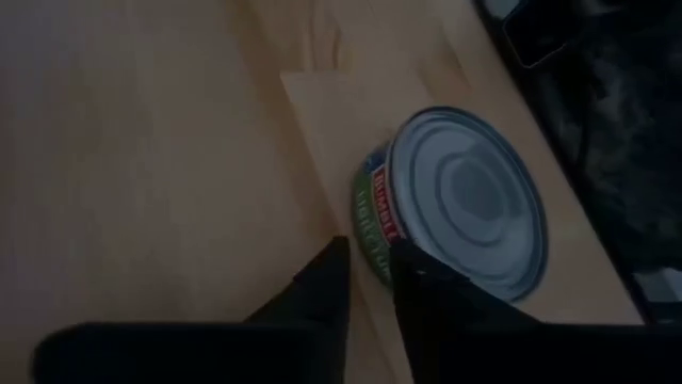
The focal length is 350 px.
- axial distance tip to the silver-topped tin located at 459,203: 31 millimetres
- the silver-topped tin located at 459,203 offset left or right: Right: 36 millimetres
